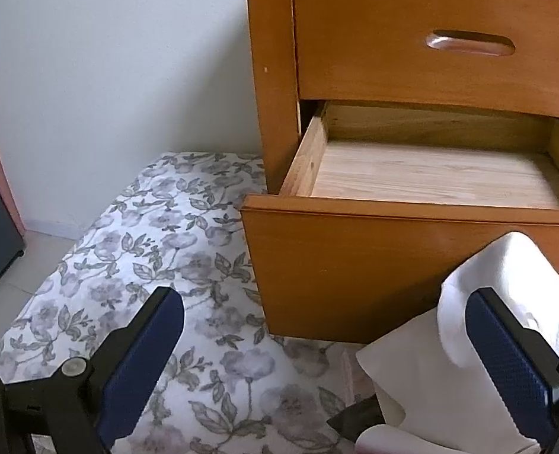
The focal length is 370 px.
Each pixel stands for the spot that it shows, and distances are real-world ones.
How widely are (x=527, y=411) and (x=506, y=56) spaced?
364 mm

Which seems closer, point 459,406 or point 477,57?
point 459,406

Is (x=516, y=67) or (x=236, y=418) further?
(x=236, y=418)

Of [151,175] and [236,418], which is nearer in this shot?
[236,418]

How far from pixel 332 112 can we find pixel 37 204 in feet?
4.625

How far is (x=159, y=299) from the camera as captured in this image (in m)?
0.105

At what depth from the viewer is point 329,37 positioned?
1.097 ft

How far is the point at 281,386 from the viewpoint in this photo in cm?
41.0

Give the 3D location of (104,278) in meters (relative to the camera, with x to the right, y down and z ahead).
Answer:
(-0.306, 0.095, 0.578)

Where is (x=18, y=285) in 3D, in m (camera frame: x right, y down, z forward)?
(-1.070, 0.264, 1.191)

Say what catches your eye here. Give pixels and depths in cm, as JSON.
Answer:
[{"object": "orange-brown wooden nightstand", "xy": [265, 32], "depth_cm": 34.1}, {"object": "floral grey-and-white sheet", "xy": [182, 257], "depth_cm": 60.7}]

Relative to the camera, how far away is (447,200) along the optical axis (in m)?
0.381

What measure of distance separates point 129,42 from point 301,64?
687 mm

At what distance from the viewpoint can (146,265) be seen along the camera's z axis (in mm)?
599

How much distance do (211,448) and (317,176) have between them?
1.148 ft

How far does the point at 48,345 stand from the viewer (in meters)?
0.469

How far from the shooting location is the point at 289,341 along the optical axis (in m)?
0.461

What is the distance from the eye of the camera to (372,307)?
277 millimetres
